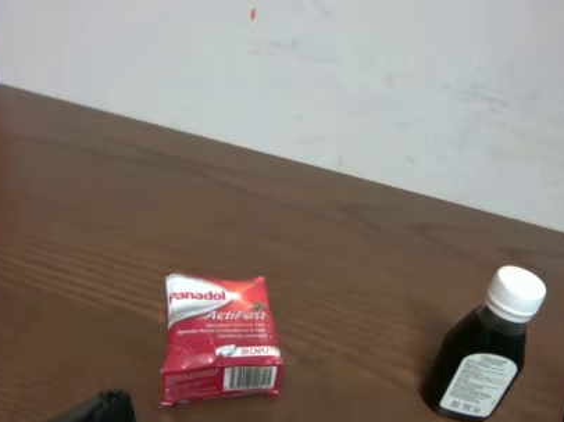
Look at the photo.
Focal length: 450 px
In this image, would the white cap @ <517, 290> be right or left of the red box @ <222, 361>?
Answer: right
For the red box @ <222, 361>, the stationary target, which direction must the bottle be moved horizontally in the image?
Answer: left
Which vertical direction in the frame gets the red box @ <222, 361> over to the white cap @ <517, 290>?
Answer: up
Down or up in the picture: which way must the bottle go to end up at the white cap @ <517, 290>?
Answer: up
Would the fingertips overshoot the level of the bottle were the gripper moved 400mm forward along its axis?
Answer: yes
